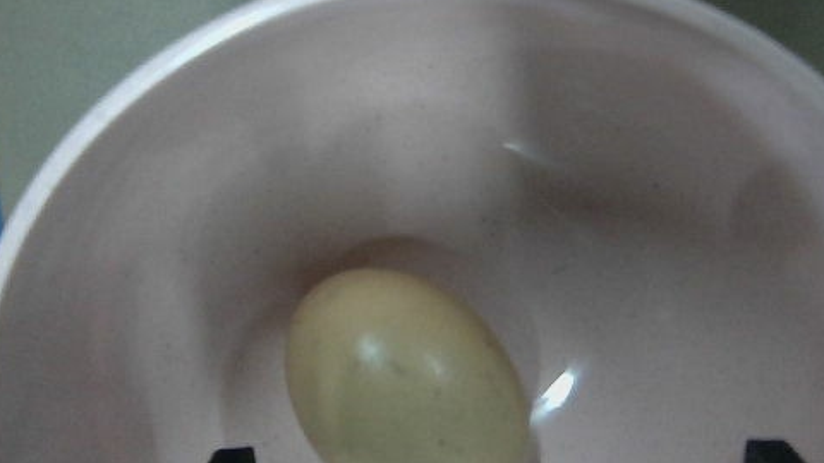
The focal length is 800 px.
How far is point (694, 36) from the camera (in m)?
0.107
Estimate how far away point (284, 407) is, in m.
0.179
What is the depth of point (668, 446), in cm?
16.9
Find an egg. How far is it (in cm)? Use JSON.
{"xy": [402, 383], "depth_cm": 15.2}
